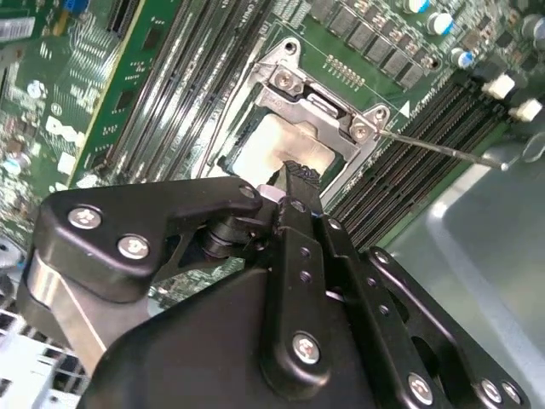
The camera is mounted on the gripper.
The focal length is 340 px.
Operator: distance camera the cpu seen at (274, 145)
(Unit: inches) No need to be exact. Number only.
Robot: 7
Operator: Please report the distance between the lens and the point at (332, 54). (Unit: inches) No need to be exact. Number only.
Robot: 6
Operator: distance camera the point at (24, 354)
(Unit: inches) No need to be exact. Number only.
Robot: 9
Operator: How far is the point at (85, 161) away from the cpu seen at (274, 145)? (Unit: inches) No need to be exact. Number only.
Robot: 3
